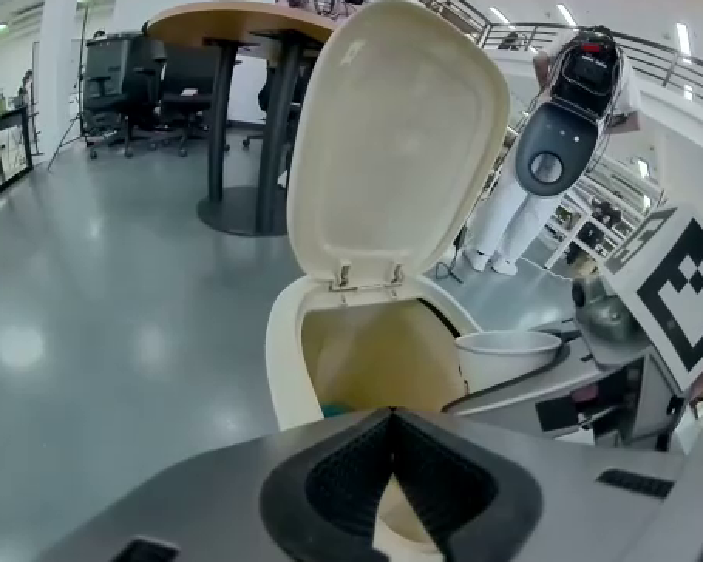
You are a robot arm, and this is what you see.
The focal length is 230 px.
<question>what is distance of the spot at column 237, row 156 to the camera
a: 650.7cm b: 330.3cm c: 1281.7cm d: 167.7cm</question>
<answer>d</answer>
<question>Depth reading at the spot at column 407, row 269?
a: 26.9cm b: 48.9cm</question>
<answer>a</answer>
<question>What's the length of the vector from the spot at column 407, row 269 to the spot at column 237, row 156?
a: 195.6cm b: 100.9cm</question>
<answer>a</answer>
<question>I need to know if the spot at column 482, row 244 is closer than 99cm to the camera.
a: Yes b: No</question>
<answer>b</answer>
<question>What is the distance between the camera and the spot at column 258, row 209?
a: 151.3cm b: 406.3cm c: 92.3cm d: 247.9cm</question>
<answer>c</answer>
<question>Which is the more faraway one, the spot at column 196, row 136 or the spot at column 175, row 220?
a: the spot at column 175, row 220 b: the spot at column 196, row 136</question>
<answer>b</answer>
